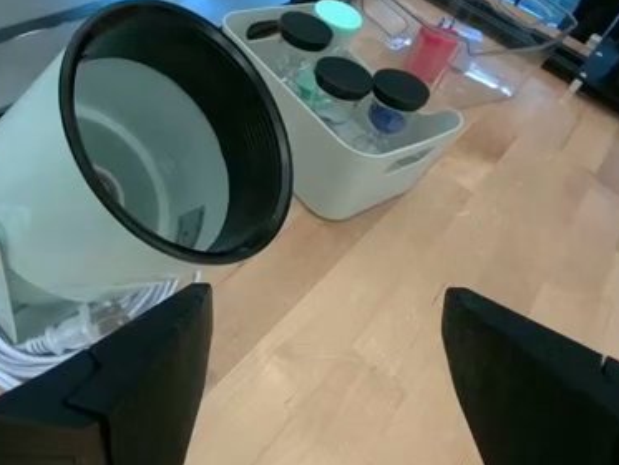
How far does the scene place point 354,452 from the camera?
0.33 meters

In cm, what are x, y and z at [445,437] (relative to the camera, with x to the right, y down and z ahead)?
(8.6, 13.0, 35.0)

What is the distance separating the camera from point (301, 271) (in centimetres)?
40.1

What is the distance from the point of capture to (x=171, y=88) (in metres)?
0.26

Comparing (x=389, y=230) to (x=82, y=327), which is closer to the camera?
(x=82, y=327)

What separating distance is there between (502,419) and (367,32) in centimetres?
65.8

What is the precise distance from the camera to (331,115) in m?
0.40

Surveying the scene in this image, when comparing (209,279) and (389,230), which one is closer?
(209,279)

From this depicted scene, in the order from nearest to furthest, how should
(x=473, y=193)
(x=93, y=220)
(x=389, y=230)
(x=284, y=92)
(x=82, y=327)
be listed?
1. (x=93, y=220)
2. (x=82, y=327)
3. (x=284, y=92)
4. (x=389, y=230)
5. (x=473, y=193)

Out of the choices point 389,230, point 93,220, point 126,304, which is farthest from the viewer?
point 389,230

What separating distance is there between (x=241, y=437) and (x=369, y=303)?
141mm

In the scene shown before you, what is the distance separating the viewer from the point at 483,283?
0.45 meters

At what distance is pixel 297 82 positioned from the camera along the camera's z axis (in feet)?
1.33

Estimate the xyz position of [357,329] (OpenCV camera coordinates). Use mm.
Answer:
(33, 68, 383)

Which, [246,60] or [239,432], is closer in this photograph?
[246,60]

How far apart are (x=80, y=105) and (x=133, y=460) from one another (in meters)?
0.24

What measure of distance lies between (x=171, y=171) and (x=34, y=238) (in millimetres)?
96

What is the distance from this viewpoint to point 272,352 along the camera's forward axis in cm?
35.0

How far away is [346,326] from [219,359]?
0.10 meters

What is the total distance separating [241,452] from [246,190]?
15.2 cm

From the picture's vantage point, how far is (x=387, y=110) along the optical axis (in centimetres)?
40.5

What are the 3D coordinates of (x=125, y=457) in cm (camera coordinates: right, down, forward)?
(-2.2, 2.7, 6.3)

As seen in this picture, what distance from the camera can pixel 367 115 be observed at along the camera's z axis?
40.5cm
